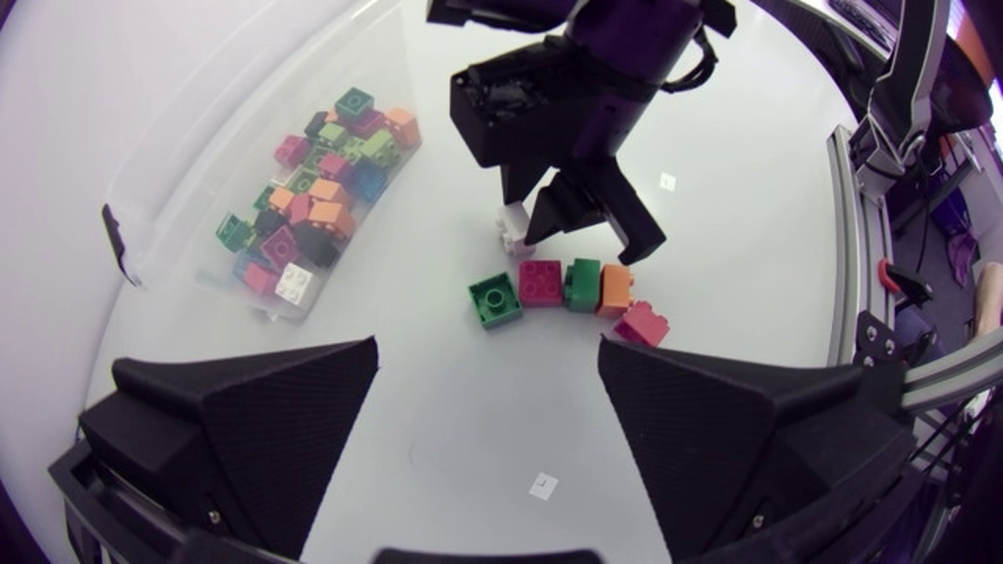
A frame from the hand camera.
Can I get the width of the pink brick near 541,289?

3.1 cm.

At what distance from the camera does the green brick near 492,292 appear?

25.9 cm.

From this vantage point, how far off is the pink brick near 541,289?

25.6 cm.

